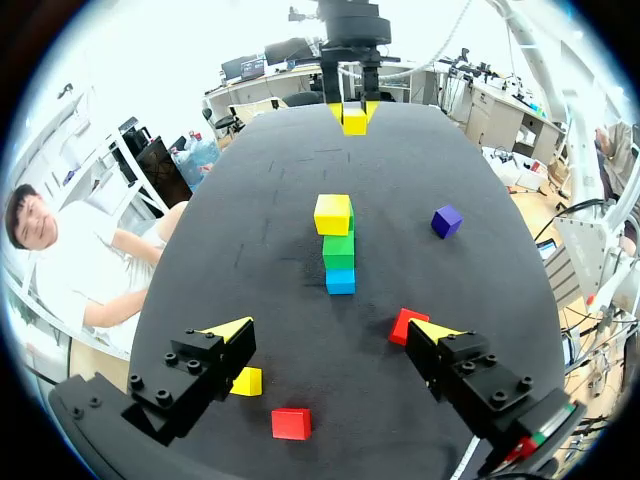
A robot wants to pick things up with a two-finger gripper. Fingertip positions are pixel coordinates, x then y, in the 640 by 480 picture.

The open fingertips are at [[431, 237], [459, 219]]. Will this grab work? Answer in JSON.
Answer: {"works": true}

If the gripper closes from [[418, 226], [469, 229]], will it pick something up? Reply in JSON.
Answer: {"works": true}

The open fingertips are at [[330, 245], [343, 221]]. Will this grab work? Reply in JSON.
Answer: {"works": false, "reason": "too_narrow"}

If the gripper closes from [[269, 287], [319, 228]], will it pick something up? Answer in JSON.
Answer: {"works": false, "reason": "finger_hits_object"}

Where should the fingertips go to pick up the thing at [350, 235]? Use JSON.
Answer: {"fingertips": [[317, 263], [353, 207]]}

